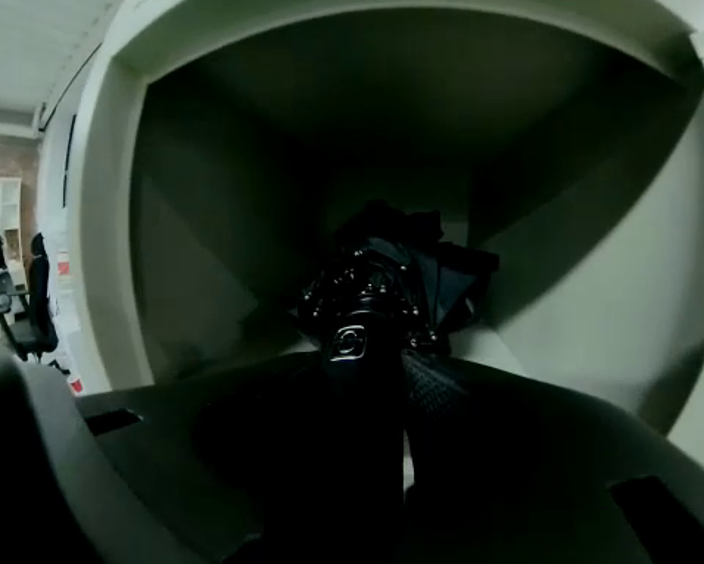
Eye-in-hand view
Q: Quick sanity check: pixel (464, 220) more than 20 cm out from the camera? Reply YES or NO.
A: YES
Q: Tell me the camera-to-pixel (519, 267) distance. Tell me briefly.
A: Roughly 19.6 cm.
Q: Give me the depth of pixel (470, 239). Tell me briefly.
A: 36.3 cm or so.
